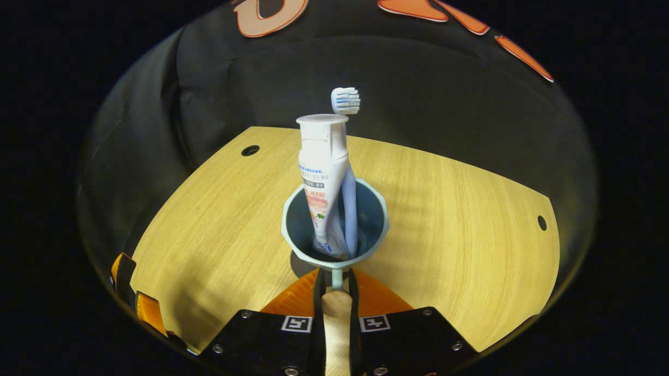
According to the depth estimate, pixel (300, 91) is 390 millimeters from the camera.
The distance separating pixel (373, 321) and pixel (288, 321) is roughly 39 millimeters.
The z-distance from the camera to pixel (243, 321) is 51 millimeters.
